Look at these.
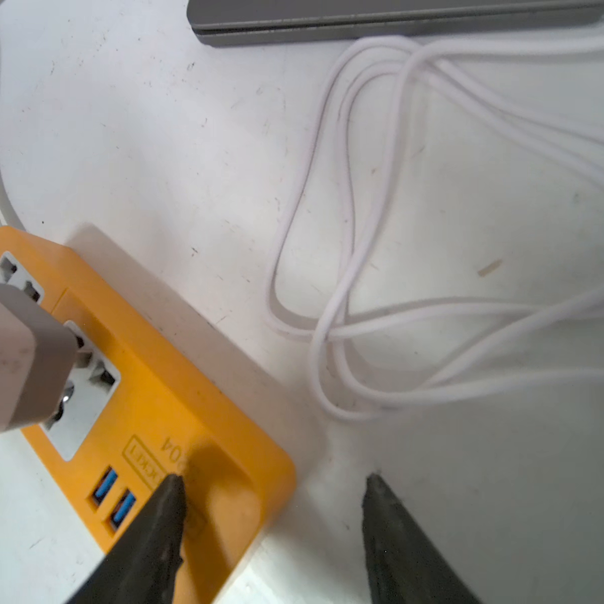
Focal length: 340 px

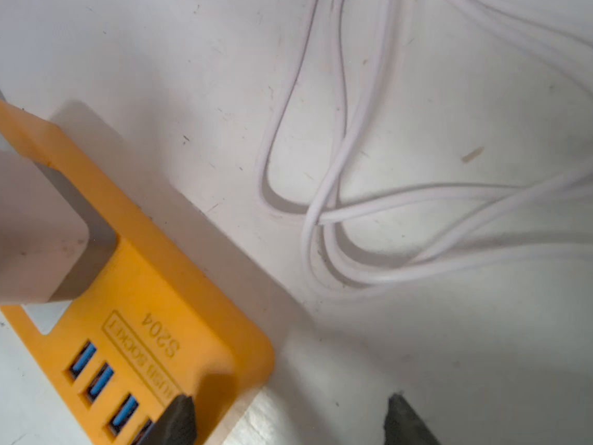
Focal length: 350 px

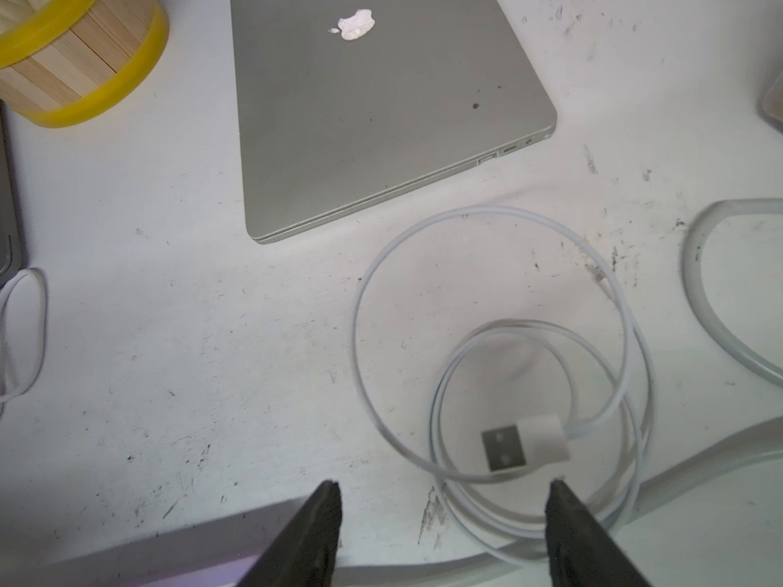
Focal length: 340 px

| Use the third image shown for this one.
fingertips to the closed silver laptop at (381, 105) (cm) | 24.1 |
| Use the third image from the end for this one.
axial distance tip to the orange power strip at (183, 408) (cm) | 1.5 |
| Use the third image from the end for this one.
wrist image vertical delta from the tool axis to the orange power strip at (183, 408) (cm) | up by 1.5 |
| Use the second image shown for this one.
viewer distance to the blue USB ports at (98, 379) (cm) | 10.8 |
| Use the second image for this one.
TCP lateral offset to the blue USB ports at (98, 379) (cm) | left by 5.8 |
